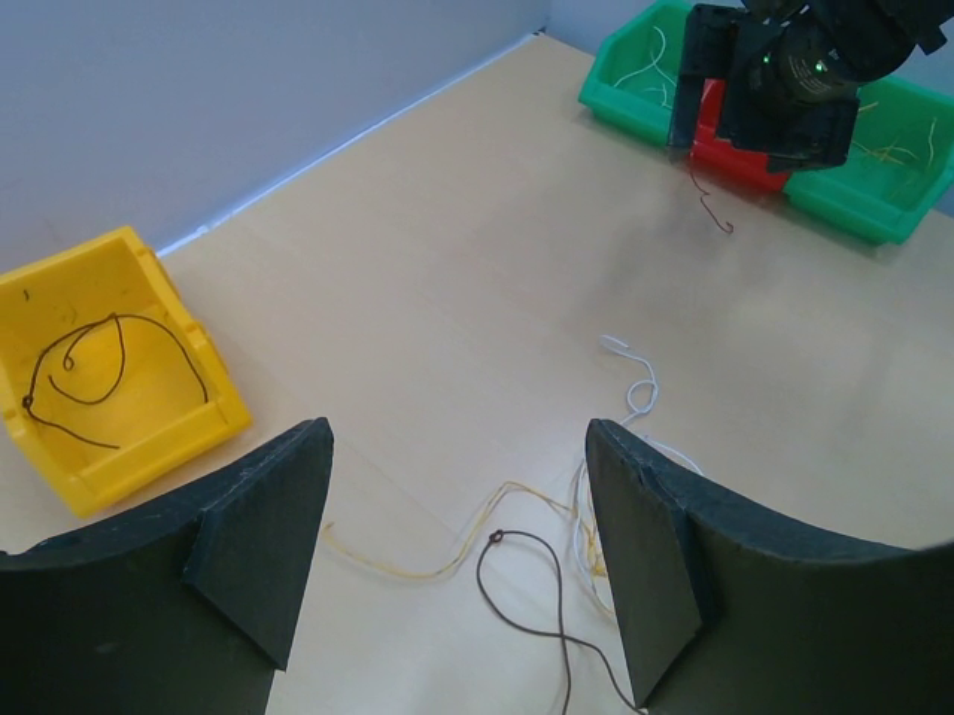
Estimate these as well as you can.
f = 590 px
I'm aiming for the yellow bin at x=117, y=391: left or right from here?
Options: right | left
left
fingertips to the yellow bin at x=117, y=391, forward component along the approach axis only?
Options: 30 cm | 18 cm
18 cm
